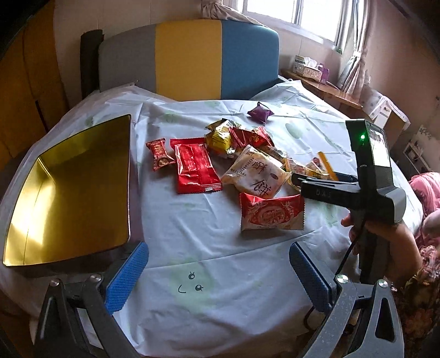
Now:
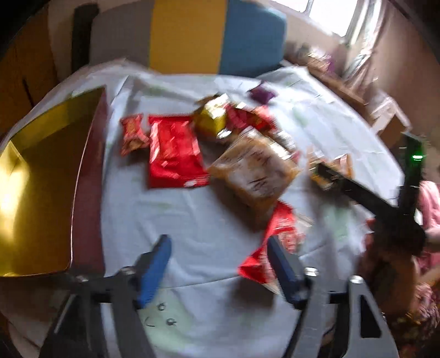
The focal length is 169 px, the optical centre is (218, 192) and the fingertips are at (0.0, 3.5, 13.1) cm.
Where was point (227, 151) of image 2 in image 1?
[234, 164]
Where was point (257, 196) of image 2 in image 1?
[258, 194]
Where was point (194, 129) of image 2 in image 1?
[208, 149]
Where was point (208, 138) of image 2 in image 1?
[219, 155]
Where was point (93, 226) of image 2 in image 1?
[138, 220]
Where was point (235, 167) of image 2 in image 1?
[240, 175]
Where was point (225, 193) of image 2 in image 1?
[235, 194]
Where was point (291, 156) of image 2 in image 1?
[284, 163]
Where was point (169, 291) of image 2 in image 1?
[197, 263]
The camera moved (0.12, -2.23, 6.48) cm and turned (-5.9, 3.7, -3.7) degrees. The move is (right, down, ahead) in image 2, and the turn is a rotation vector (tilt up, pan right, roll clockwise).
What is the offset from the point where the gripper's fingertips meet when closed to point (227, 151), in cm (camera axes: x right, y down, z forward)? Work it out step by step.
Match in image 1: (234, 164)
Lens distortion: small
With the camera's turn undone = (234, 164) rotated by (5.9, -3.7, 3.7) degrees = (226, 147)
Disparity in y = 147 − 151 = -4 px, too small to triangulate
Depth ≈ 18.7 cm
Right of the camera = (x − centre x) × depth ÷ focal length = (227 − 218) × 18.7 ÷ 169 = 1.0 cm
Down from the camera = (y − centre y) × depth ÷ focal length = (151 − 192) × 18.7 ÷ 169 = -4.5 cm
From the fingertips = (right, down, depth) − fingertips = (1.0, -4.5, 18.7) − (0.0, 3.5, 13.1) = (1.0, -8.0, 5.6) cm
Between the fingers? no
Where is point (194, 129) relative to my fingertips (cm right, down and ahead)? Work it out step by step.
Match in image 1: (208, 149)
Lens distortion: small
With the camera's turn undone = (208, 149) rotated by (5.9, -3.7, 3.7) degrees = (200, 129)
Disparity in x = 200 − 194 = 6 px, too small to triangulate
Depth ≈ 21.4 cm
Right of the camera ≈ -3.1 cm
Down from the camera ≈ -8.4 cm
From the fingertips = (right, down, depth) − fingertips = (-3.1, -8.4, 21.4) − (0.0, 3.5, 13.1) = (-3.1, -11.9, 8.3) cm
Between the fingers? no
